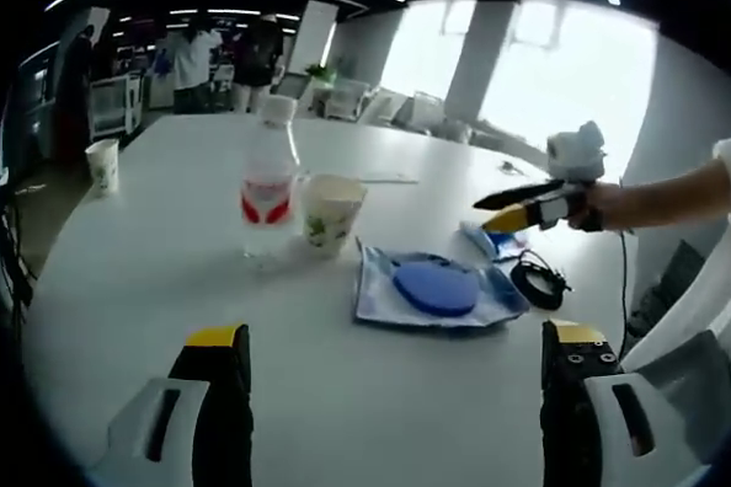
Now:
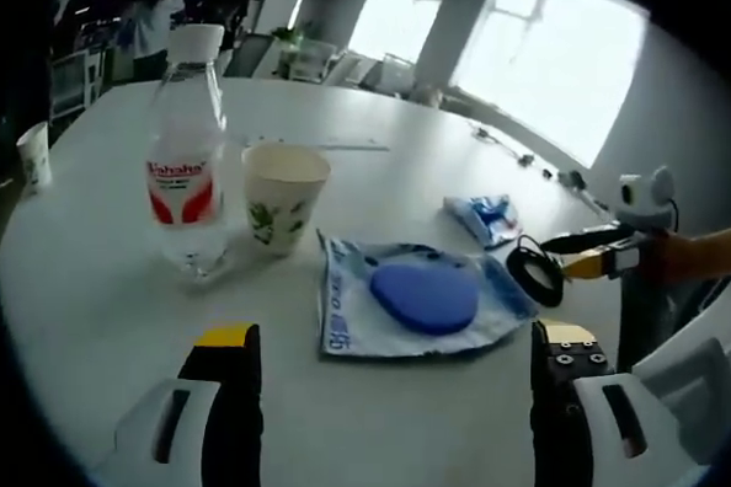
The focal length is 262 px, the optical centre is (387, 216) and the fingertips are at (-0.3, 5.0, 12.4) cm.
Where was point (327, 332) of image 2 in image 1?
[360, 305]
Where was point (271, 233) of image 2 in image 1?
[323, 238]
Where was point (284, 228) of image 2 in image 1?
[333, 235]
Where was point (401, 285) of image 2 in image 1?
[417, 281]
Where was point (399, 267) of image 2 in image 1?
[416, 269]
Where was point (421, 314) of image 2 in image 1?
[430, 300]
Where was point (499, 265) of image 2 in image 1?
[501, 273]
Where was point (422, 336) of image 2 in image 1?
[430, 315]
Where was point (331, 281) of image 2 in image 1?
[365, 273]
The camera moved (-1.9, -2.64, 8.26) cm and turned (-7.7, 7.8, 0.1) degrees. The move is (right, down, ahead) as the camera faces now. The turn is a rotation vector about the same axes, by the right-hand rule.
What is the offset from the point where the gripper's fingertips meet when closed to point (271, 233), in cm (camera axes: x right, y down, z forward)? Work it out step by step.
Match in image 1: (323, 238)
Lens distortion: small
Without the rotation = (323, 238) rotated by (7.7, -7.8, -0.1) degrees = (284, 203)
Disparity in y = 203 - 233 = -30 px
Pixels from centre = 203 - 216 = -13 px
Depth = (focal length × move down - pixels from centre × move ahead) / disparity = (262 × (-2.64) - (-13) × 8.26) / (-30) = (-691.68 - (-107.38)) / (-30) = -584.3 / (-30) = 19.5 cm
Right of the camera ≈ -9.3 cm
Down from the camera ≈ 1.4 cm
Offset = (right, down, depth) - fingertips = (-9.3, 1.4, 19.5) - (-0.3, 5.0, 12.4) = (-9.0, -3.6, 7.1) cm
Is that point where the fingertips would close? no
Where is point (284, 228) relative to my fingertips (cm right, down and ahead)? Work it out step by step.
Match in image 1: (333, 235)
Lens distortion: small
Without the rotation = (333, 235) rotated by (7.7, -7.8, -0.1) degrees = (295, 200)
Disparity in y = 200 - 228 = -28 px
Pixels from centre = 200 - 216 = -16 px
Depth = (focal length × move down - pixels from centre × move ahead) / disparity = (262 × (-2.64) - (-16) × 8.26) / (-28) = (-691.68 - (-132.16)) / (-28) = -559.52 / (-28) = 20.0 cm
Right of the camera ≈ -8.3 cm
Down from the camera ≈ 1.0 cm
Offset = (right, down, depth) - fingertips = (-8.3, 1.0, 20.0) - (-0.3, 5.0, 12.4) = (-8.0, -4.0, 7.6) cm
Is that point where the fingertips would close? no
